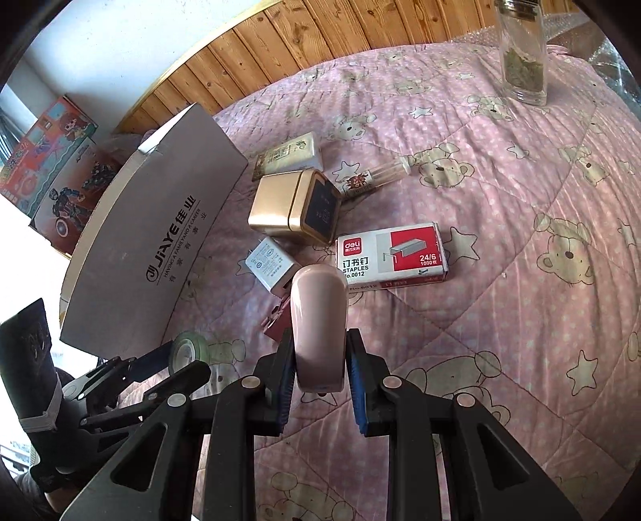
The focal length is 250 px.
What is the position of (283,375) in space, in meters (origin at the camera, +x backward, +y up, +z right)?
(-0.085, -0.038, -0.014)

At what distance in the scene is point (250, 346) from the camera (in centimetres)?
18.2

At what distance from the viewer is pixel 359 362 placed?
94mm

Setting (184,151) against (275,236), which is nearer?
(275,236)

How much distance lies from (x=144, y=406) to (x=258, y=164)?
254mm

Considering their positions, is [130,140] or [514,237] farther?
[130,140]

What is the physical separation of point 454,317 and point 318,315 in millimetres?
89

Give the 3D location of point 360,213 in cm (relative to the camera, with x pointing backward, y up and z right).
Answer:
(-19.4, 4.7, 3.2)

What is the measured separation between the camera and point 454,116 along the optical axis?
202mm

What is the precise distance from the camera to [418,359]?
0.130 meters

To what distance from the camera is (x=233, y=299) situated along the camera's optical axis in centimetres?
21.1

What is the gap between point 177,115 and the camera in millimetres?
245

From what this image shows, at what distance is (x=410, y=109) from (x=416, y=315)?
24.5 cm

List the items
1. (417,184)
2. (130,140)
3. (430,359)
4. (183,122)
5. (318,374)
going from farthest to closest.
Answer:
(130,140)
(183,122)
(417,184)
(430,359)
(318,374)

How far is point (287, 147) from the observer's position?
245 millimetres

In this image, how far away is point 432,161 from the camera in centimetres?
18.8

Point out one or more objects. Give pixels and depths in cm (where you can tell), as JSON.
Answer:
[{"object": "clear tube", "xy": [375, 178]}, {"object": "pink stapler", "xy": [319, 321], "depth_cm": 9.8}]

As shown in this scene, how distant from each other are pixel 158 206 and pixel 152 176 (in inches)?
1.32
